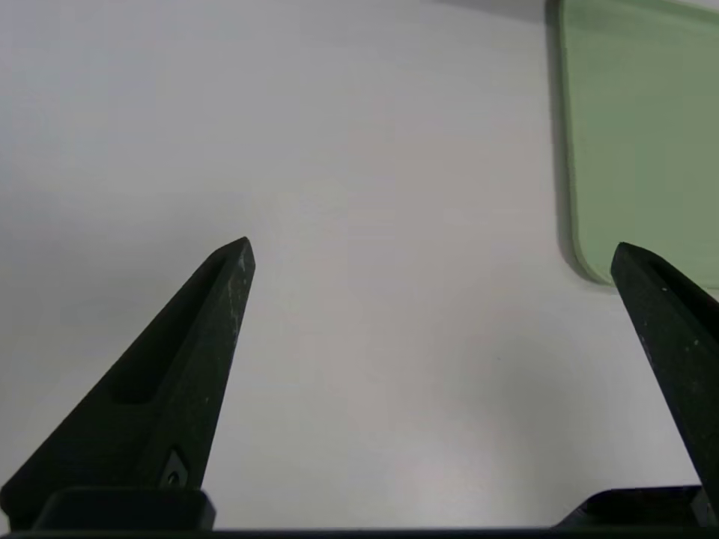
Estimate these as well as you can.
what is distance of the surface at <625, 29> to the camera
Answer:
40.3 centimeters.
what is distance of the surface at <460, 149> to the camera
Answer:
35.3 centimeters.
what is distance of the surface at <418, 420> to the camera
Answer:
30.7 centimeters.
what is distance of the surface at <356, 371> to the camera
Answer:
30.6 centimeters.
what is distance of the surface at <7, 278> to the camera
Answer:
28.4 centimeters.
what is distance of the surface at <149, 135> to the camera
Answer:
31.5 centimeters.
